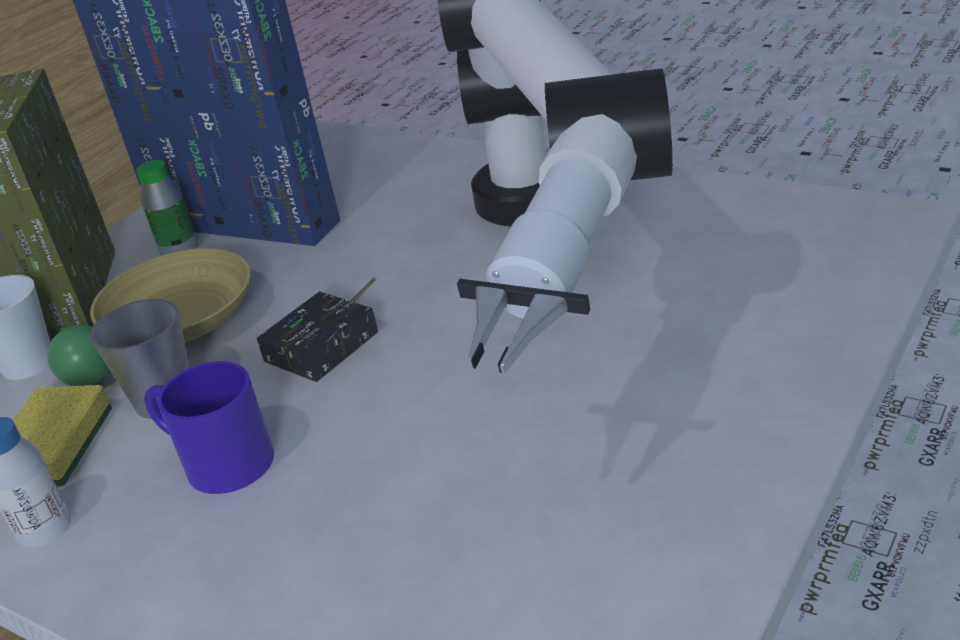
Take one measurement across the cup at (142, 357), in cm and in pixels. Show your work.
Actual size ≈ 6.6 cm
Edges: (114, 375), (182, 332)
Size in the image = √((182 - 114)² + (375 - 332)²) = 80 px
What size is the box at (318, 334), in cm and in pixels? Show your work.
Actual size ≈ 9.4 cm
Edges: (277, 366), (360, 304)
Size in the image = √((360 - 277)² + (366 - 304)²) = 104 px
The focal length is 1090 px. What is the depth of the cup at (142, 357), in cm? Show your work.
Distance = focal length · actual size / size in the image = 1090 · 6.6 / 80 = 89.9 cm
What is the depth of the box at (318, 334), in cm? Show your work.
Distance = focal length · actual size / size in the image = 1090 · 9.4 / 104 = 98.5 cm
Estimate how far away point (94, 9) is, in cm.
109.4
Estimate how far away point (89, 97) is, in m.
1.63
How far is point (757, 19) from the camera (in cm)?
351.6
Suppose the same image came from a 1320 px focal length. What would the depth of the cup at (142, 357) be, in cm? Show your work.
Distance = focal length · actual size / size in the image = 1320 · 6.6 / 80 = 108.9 cm
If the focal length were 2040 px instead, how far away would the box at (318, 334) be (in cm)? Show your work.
Distance = focal length · actual size / size in the image = 2040 · 9.4 / 104 = 184.4 cm
